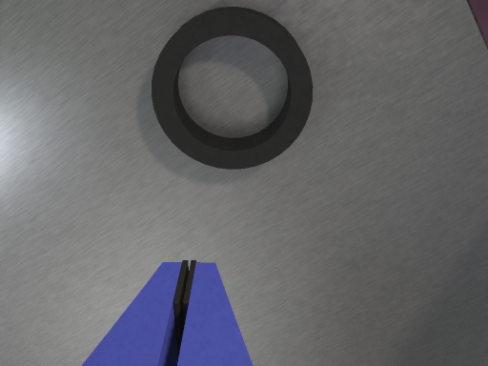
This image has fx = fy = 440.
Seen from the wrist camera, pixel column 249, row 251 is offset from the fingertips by 0.6 inches to the right.
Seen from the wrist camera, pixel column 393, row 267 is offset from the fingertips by 5.5 inches to the right.
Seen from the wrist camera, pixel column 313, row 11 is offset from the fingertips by 2.2 inches to the right.
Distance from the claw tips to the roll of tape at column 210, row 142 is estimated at 8.0 inches.
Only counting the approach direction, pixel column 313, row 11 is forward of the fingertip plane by 8.4 inches.
